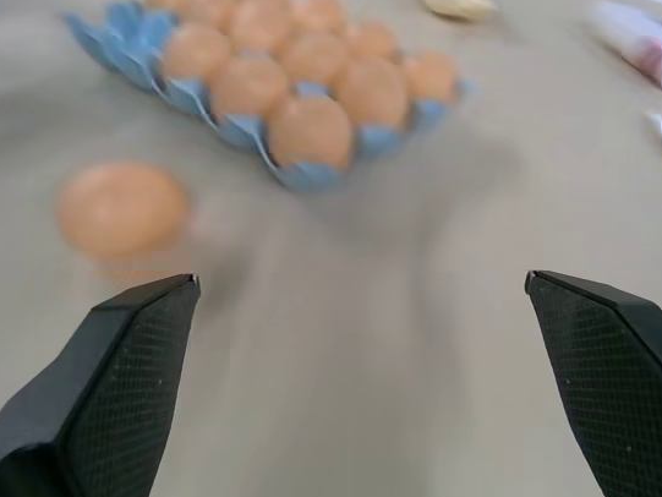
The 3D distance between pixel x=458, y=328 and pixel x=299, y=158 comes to 10.6 centimeters.
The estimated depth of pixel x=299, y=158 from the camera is 23.0 centimeters.
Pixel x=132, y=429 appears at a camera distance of 7.0 centimeters.
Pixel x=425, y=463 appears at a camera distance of 15.5 centimeters.
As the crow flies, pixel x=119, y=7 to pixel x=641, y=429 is 36.0 centimeters.
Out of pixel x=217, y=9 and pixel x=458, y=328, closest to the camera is pixel x=458, y=328.
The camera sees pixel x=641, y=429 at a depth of 6.6 centimeters.
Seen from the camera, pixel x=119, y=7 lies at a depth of 31.8 centimeters.
